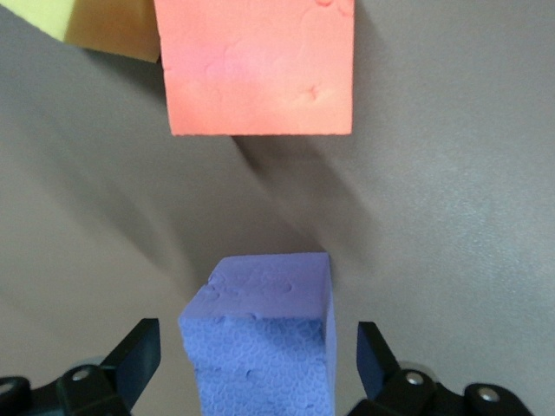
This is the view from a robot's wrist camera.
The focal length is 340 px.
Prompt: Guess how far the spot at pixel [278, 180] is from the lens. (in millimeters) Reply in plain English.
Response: The z-distance from the camera to the spot at pixel [278, 180] is 172 mm.

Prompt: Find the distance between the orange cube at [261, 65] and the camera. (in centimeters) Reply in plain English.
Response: From where the picture was taken, the orange cube at [261, 65] is about 10.0 cm away.

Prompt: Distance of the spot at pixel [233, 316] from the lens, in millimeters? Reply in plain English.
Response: The distance from the camera to the spot at pixel [233, 316] is 130 mm.

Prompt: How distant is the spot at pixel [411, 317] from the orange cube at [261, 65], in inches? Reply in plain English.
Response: The orange cube at [261, 65] and the spot at pixel [411, 317] are 6.0 in apart.

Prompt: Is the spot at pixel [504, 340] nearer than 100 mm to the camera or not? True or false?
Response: false

